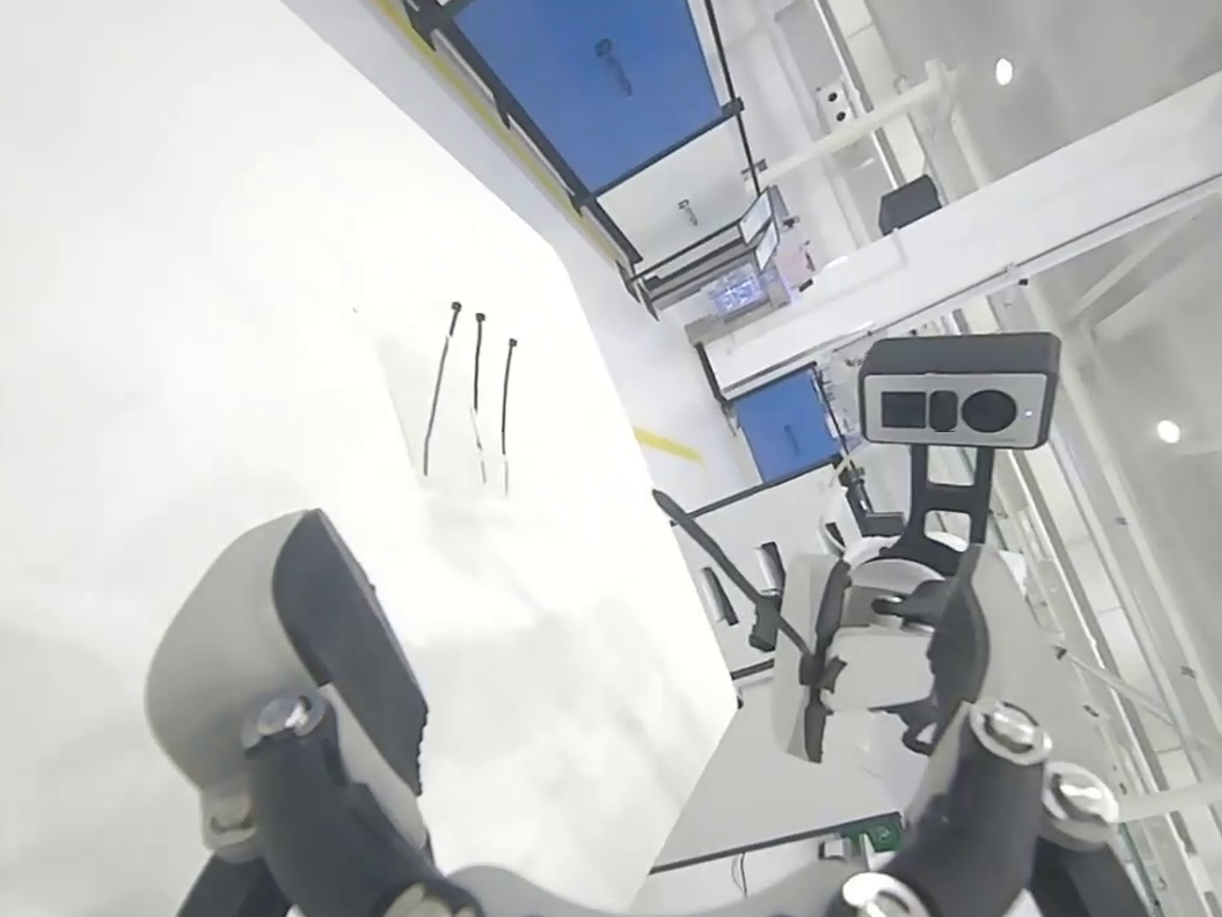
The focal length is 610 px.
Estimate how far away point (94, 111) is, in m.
0.225
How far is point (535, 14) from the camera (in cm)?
211.8
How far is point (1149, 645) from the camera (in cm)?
423.6
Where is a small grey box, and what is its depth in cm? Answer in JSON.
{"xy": [921, 388], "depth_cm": 24.8}
